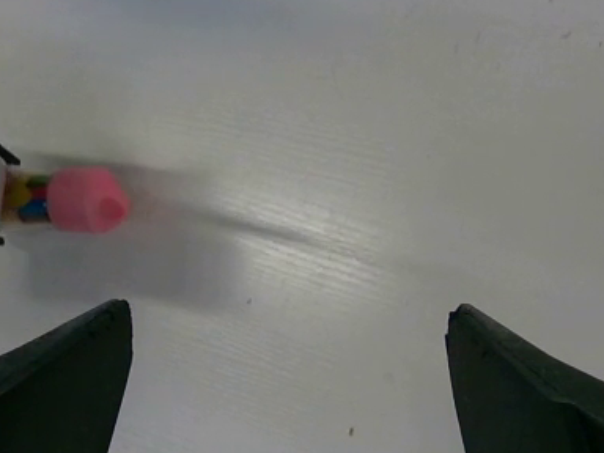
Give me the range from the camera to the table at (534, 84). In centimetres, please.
Roughly 36.7 centimetres.
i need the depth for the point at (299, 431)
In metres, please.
Roughly 0.373 metres.
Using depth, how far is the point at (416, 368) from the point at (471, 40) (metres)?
Roughly 0.204 metres.
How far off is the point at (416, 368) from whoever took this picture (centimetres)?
Roughly 36.0 centimetres.
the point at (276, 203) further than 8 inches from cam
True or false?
True.
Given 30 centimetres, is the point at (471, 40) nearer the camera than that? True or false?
False.
